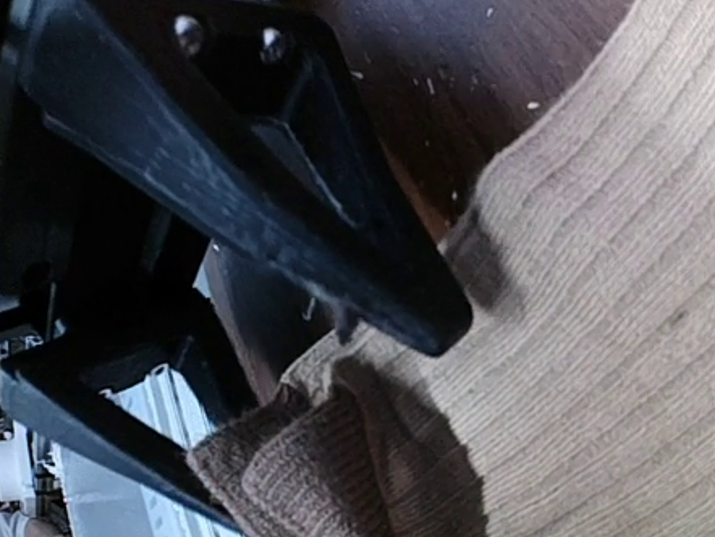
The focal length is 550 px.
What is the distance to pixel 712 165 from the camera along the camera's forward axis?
0.211 ft

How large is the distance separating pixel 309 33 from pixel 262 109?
18 mm

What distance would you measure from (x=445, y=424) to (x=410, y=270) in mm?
32

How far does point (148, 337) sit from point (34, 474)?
2.556 feet

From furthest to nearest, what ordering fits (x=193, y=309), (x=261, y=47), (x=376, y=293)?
(x=193, y=309), (x=261, y=47), (x=376, y=293)

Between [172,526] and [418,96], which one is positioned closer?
[418,96]

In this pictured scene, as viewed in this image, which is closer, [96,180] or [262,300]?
[96,180]

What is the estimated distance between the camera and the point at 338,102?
0.101m

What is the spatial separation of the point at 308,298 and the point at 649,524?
3.91 inches

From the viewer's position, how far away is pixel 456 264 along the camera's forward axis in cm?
9.7

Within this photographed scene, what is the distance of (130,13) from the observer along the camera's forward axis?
7.0 cm

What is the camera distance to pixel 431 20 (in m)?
0.110

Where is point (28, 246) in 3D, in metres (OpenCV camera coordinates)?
(-0.069, -0.005, 0.101)

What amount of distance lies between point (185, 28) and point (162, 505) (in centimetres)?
22.7

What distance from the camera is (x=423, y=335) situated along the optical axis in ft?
0.251

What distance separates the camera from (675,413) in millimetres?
66

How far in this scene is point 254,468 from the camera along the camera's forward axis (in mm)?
91

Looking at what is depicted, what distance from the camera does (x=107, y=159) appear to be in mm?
76

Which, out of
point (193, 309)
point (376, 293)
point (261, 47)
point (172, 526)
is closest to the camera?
point (376, 293)

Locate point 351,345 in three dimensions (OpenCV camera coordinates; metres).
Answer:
(-0.001, 0.016, 0.116)

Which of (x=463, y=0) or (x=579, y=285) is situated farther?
(x=463, y=0)

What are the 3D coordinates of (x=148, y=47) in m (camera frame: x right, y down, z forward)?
(-0.029, -0.031, 0.069)

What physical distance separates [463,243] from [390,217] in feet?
0.049
